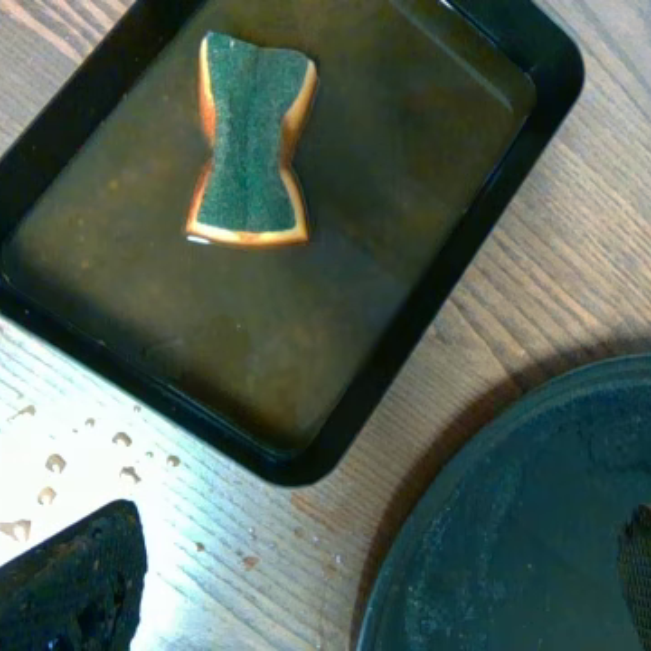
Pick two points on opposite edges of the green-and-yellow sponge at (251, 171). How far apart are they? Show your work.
Physical size ≈ 9.2 cm
Edges: (245, 244), (262, 47)
Size in pixels = sqrt((262 - 245)^2 + (244 - 47)^2) = 198 px
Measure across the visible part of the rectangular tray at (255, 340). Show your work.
Physical size ≈ 19.0 cm
Edges: (97, 49), (454, 283)
Size in pixels = sqrt((454 - 97)^2 + (283 - 49)^2) = 427 px
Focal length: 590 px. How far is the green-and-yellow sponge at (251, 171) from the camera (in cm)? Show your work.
Depth = focal length * physical size / size in pixels = 590 * 9.2 / 198 = 27.4 cm
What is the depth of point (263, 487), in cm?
29.7
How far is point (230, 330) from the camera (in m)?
0.291
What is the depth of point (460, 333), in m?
0.327
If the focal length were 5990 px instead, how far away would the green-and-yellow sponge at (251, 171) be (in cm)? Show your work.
Depth = focal length * physical size / size in pixels = 5990 * 9.2 / 198 = 278.3 cm
